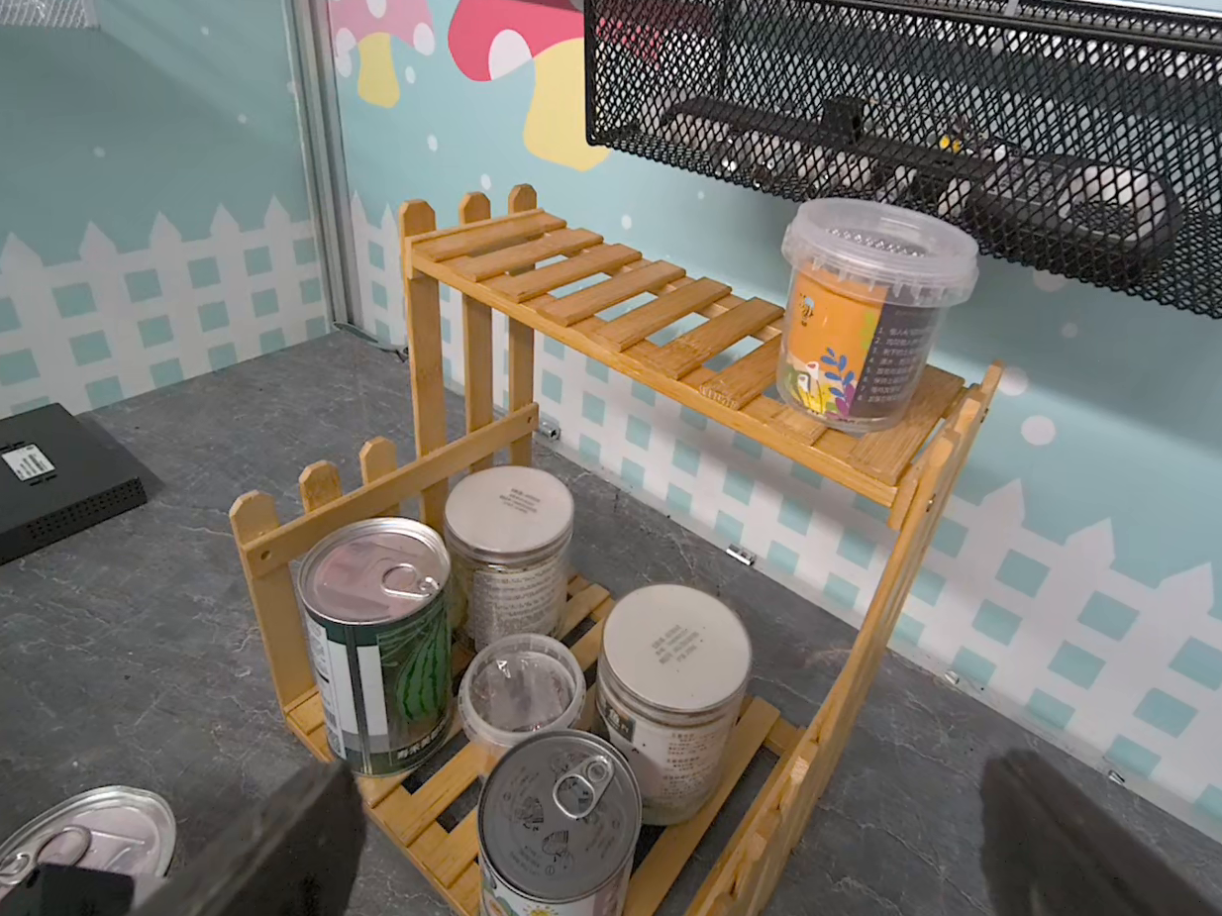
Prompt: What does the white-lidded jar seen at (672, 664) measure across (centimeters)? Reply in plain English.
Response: About 7.4 cm across.

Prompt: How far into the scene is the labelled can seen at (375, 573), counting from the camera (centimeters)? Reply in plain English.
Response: 35.7 cm, roughly.

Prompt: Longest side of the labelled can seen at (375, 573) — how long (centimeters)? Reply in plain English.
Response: About 13.7 cm.

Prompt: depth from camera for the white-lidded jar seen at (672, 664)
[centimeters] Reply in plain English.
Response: It's roughly 36.0 cm from the lens.

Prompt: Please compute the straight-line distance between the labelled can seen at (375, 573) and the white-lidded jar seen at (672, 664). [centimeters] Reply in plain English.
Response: Approximately 16.6 cm.

